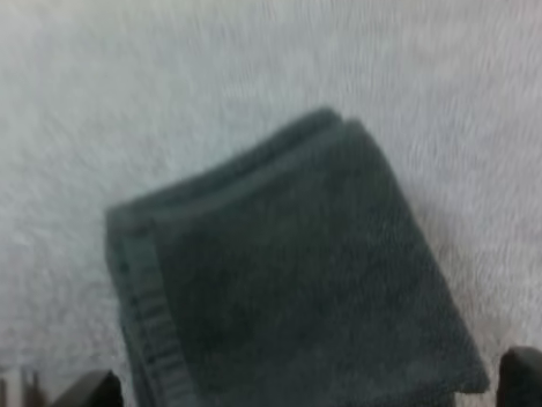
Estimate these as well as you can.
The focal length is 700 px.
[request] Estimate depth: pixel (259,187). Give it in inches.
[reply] 14 in.
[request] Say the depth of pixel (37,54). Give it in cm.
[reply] Around 42 cm.
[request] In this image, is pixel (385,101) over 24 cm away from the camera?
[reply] Yes
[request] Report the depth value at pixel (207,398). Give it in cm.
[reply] Close to 32 cm.
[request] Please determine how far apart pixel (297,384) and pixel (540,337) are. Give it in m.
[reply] Estimated: 0.13 m.
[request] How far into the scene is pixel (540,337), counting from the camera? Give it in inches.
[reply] I'd say 14 in.
